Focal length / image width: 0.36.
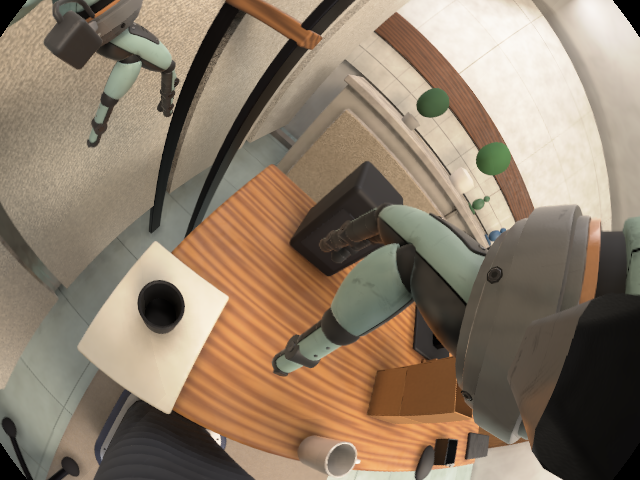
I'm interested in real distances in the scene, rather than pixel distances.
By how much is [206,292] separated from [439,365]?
1.503 feet

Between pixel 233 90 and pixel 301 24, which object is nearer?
pixel 301 24

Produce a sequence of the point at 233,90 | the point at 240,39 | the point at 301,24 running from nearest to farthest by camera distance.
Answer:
the point at 301,24 < the point at 240,39 < the point at 233,90

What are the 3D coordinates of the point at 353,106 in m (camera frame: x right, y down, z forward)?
(0.193, -0.770, 1.152)

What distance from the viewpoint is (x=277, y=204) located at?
0.545 m

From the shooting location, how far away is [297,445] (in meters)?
0.287

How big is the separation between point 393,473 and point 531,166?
2919 mm

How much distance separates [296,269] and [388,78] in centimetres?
185.9

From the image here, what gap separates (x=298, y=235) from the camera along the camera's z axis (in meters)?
0.478

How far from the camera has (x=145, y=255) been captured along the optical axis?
28.2 cm

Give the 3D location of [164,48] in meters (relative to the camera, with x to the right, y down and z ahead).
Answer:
(-0.135, -0.166, 0.114)

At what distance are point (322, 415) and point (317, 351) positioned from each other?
384mm

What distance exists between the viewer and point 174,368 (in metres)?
0.238

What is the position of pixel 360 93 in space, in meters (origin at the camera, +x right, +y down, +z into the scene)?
(0.218, -0.790, 1.042)

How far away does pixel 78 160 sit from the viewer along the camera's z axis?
0.262 meters

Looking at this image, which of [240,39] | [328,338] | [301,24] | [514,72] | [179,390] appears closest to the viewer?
[328,338]

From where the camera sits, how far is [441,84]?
137.3 cm

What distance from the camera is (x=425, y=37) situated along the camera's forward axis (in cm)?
116.0

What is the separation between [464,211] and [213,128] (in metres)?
1.467

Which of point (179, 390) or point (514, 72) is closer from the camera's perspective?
point (179, 390)

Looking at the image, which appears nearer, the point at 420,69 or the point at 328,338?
the point at 328,338

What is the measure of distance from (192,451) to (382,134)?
152.5cm

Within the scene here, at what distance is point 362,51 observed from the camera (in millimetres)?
1424
